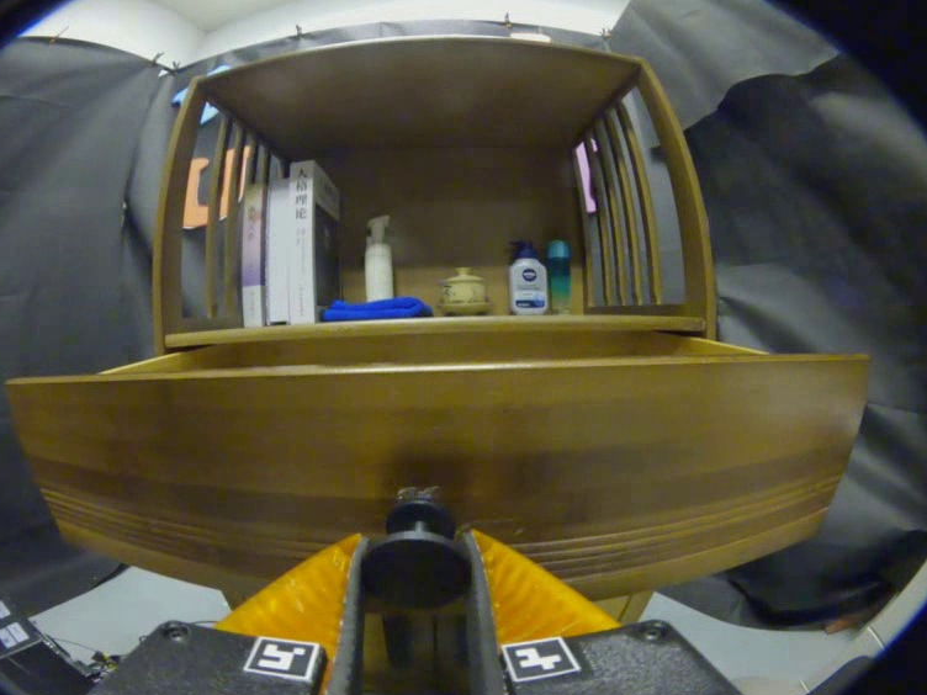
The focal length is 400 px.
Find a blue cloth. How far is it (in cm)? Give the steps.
Position in the image: (400, 308)
Opposite edges: (323, 312), (427, 306)
Span in the image = √((427 − 323)² + (312 − 306)²) = 104 px
Physical span ≈ 14.3 cm
Depth = focal length × physical span / span in the image = 400 × 14.3 / 104 = 55.0 cm
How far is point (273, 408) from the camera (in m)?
0.138
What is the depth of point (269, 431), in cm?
14.1
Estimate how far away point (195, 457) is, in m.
0.144
